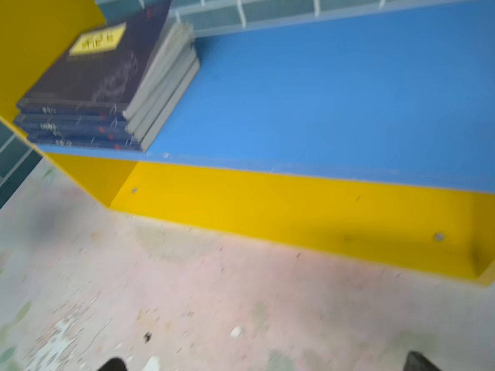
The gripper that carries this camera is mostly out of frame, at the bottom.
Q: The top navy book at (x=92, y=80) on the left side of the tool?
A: yep
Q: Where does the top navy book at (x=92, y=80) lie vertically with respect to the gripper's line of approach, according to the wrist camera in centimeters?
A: up by 6.8 cm
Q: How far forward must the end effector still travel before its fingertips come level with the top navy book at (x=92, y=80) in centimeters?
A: 25.6 cm
